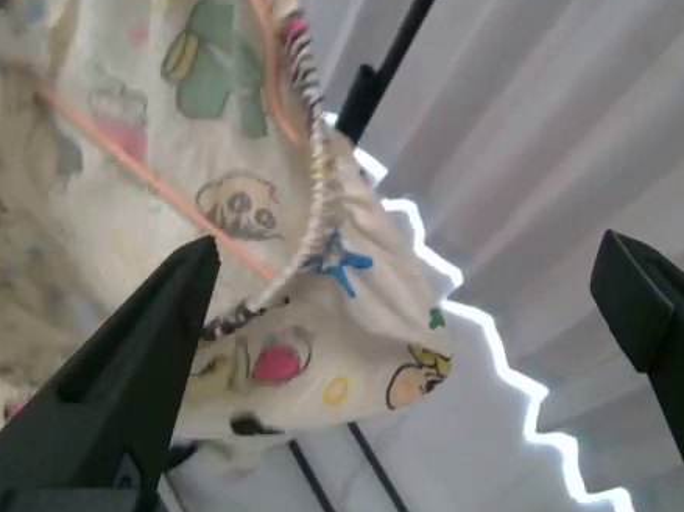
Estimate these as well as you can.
is point 544,81 more distant from the lens than point 681,122
Write 1 for yes and 0 for no. 1
From where this photo was taken, how far away is point 658,173? No need to be exact. Say it as you would aloud. eight hundred fifty-one millimetres
Who's closer to the camera, point 647,220 or point 474,28? point 647,220
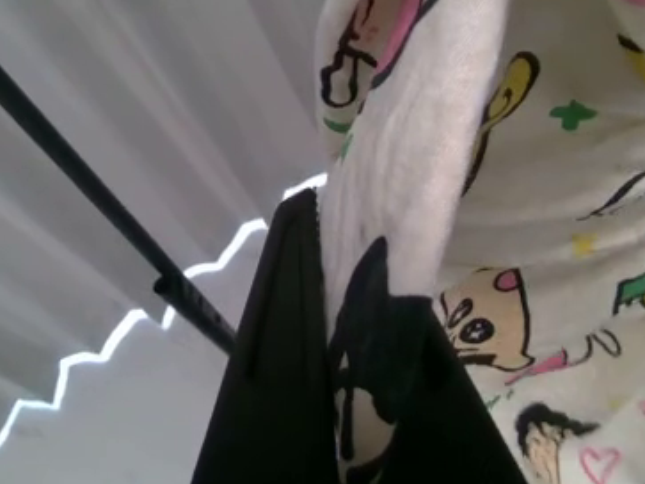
is point 47,239 more distant from the lens than point 98,394
Write 1 for yes and 0 for no. 0
From where this photo was taken, how far away is point 84,118? No need to be exact. Say it as you would aloud. nine hundred eighty-two millimetres
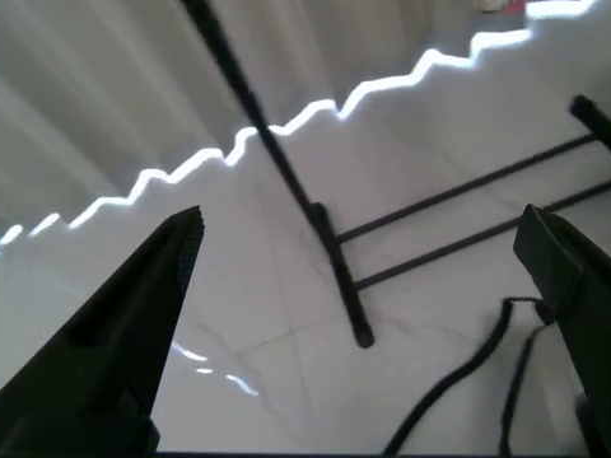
is point 434,261 more distant from the lens than point 451,79
Write 1 for yes and 0 for no. 0
From where this photo was taken, how far away is point 274,197? No need to be exact. Say it as you would aloud. one thousand ninety-seven millimetres
